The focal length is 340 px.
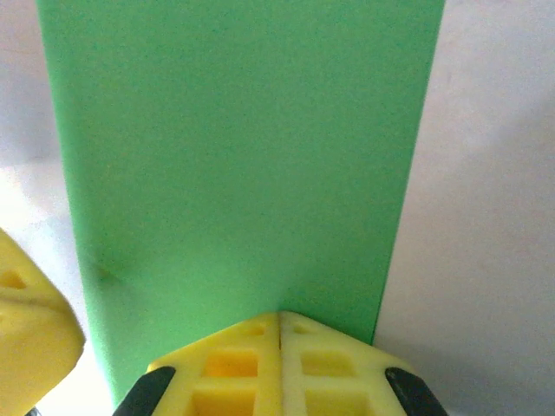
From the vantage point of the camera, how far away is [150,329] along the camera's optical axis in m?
0.13

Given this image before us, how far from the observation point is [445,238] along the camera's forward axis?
0.06 metres

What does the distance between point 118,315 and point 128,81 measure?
3.82 inches

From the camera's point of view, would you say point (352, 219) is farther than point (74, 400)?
No

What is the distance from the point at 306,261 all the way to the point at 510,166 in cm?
4.4

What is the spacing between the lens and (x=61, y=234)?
0.542 feet

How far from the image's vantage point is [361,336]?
7.9cm

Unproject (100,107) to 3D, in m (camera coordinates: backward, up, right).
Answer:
(-0.111, 0.033, -0.058)

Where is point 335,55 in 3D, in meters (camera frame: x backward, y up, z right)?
(-0.064, 0.029, 0.011)

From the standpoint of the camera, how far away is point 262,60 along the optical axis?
7.3 centimetres

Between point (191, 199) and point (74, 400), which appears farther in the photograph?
point (74, 400)

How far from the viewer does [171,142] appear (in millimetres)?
96

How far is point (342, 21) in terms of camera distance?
0.06 m

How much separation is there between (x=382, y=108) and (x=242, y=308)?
0.07 meters

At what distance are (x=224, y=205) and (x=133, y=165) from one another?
0.04 m

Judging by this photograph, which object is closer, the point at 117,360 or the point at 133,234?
the point at 133,234

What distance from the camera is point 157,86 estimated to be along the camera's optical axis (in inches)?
3.66

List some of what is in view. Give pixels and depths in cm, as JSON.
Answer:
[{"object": "folded green paper sheet", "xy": [244, 147], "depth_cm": 8.2}]
